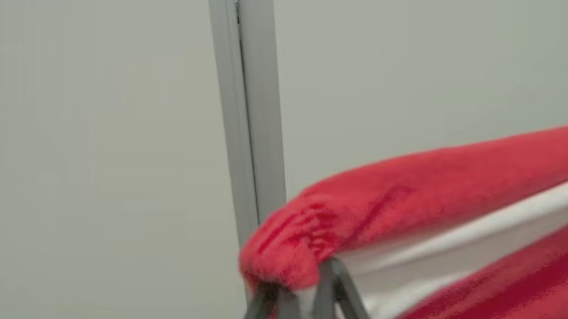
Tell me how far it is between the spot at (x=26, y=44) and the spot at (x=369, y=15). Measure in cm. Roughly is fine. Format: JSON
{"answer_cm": 39}
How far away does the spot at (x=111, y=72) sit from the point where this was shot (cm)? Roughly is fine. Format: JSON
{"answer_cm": 52}
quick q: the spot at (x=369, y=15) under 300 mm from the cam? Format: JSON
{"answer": false}
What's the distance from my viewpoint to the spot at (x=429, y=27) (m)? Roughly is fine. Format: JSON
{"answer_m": 0.70}
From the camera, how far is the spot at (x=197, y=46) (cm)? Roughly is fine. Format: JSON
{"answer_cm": 56}
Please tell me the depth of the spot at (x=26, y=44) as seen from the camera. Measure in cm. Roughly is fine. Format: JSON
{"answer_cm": 47}
